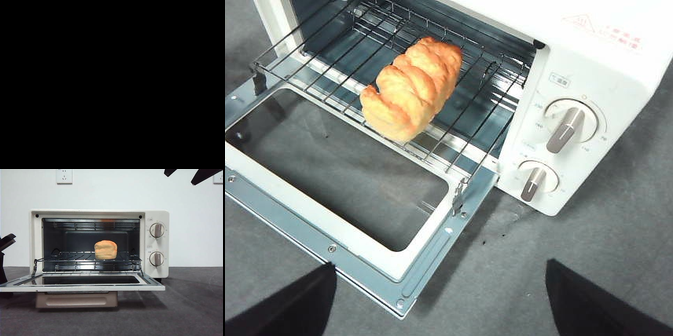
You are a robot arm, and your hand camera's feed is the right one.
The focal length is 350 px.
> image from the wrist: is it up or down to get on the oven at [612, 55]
Seen from the hand camera, aiming at the oven at [612, 55] calls for a shift up.
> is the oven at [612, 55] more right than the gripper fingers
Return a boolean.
True
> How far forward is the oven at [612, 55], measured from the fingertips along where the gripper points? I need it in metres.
Counting only the direction the gripper points, the oven at [612, 55] is ahead of the jaw tips by 0.114 metres.
